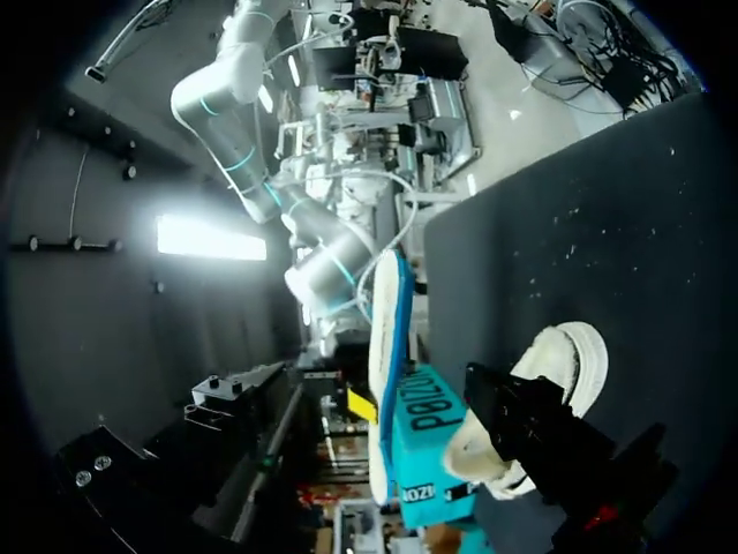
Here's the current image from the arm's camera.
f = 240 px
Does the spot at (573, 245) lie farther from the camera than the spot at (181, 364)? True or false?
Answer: False.
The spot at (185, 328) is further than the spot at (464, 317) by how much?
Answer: 189 cm.
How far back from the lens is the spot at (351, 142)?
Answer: 370 cm.
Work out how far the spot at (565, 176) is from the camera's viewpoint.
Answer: 17 cm.
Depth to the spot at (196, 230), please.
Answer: 187 cm.
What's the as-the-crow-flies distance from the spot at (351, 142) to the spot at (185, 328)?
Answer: 384 cm.
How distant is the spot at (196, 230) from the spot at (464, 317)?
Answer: 246 cm.
